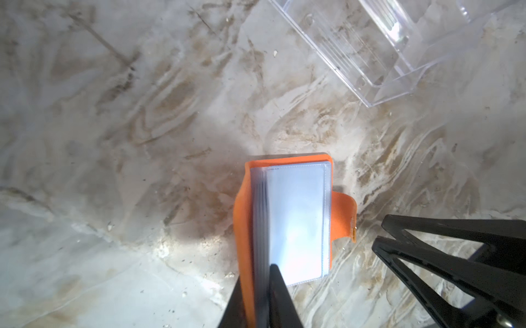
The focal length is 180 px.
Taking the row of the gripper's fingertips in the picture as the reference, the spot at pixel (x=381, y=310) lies below it.
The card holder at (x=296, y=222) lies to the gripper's right.
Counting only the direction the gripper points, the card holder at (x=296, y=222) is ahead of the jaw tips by 5.4 centimetres.
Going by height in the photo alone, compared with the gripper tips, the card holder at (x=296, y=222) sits higher.
